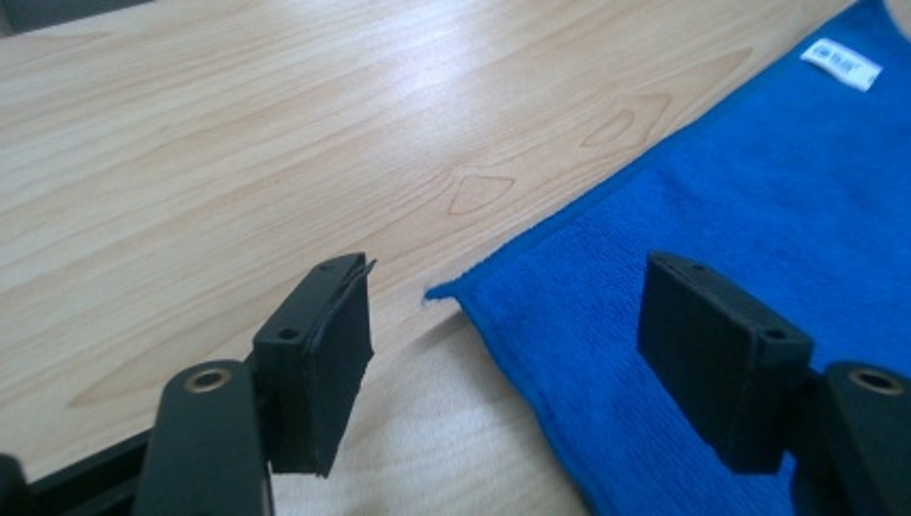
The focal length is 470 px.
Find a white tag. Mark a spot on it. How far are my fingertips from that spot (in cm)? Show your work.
Where the fingertips would meet: pixel (495, 289), depth ≈ 11.4 cm
White tag: pixel (851, 69), depth ≈ 23.6 cm
Ahead = object depth - fingertip depth = 23.6 - 11.4 = 12.2 cm
Right of the fingertips ≈ 19.2 cm
Down from the fingertips ≈ -10.4 cm
Total distance = √(ahead² + right² + down²) = √(12.2² + 19.2² + (-10.4)²) = 25.0 cm
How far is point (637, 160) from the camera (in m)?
0.193
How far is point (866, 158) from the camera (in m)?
0.203
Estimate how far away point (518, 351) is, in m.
0.144
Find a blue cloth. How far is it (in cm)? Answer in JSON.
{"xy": [768, 194], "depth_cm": 18.7}
